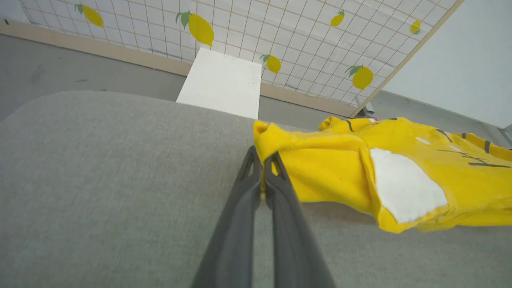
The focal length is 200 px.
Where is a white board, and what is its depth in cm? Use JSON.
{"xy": [223, 82], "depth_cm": 60.3}
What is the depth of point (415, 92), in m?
1.017
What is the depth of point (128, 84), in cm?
69.2
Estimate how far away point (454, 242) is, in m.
0.209
